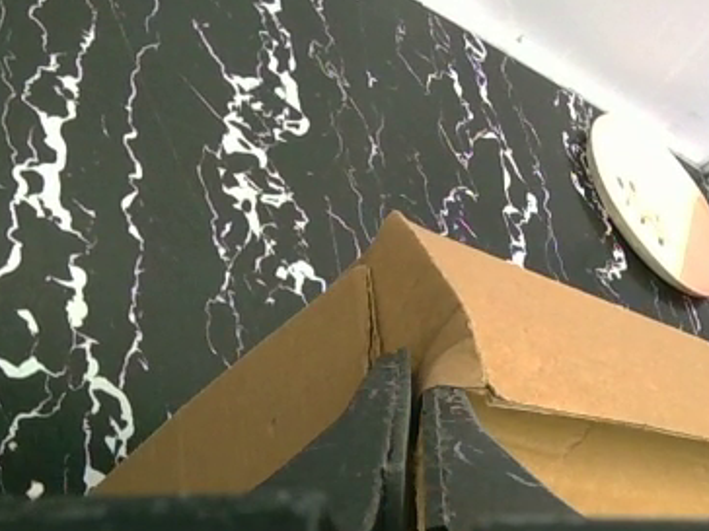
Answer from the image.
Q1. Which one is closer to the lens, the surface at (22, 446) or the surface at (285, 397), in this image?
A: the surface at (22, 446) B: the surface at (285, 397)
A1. B

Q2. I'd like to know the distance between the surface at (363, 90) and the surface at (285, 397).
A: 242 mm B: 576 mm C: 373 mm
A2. C

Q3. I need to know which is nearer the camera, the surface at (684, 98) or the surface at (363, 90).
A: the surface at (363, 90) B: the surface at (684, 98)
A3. A

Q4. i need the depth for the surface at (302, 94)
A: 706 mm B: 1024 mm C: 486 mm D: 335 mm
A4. C

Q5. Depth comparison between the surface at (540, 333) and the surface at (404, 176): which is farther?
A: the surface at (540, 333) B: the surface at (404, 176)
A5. B

